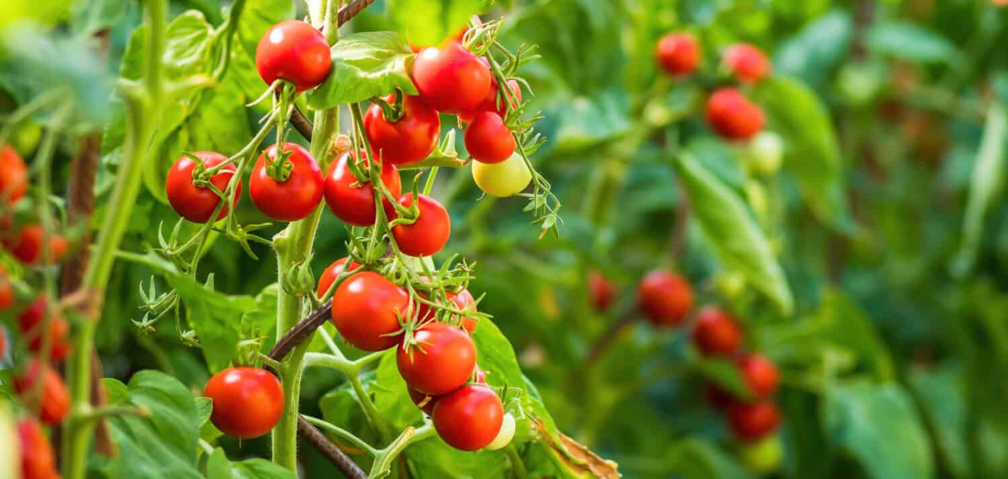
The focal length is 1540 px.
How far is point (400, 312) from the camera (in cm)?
58.2
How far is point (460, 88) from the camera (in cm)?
57.2
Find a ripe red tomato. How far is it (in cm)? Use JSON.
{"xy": [245, 402], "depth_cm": 58.7}
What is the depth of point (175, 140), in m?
0.692
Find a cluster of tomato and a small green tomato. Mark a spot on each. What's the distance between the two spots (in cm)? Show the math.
Cluster of tomato: pixel (355, 205), depth: about 58.3 cm
Small green tomato: pixel (502, 177), depth: about 62.3 cm
Offset across the image: about 5.7 cm
Depth offset = 62.3 - 58.3 = 4.0 cm
Total distance = sqrt(offset across the image^2 + depth offset^2) = sqrt(5.7^2 + 4.0^2) = 7.0 cm
